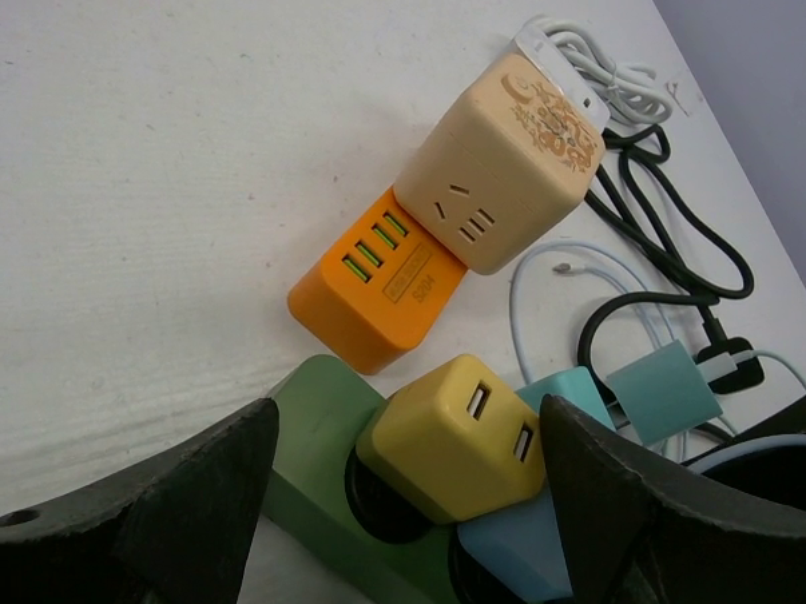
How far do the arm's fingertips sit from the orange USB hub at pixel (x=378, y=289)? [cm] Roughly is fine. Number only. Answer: 6
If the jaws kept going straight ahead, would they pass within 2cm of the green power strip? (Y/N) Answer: N
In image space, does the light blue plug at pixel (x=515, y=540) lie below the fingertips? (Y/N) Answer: Y
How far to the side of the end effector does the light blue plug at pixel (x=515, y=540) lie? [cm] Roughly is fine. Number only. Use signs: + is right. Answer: +3
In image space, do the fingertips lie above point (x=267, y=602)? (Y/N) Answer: Y
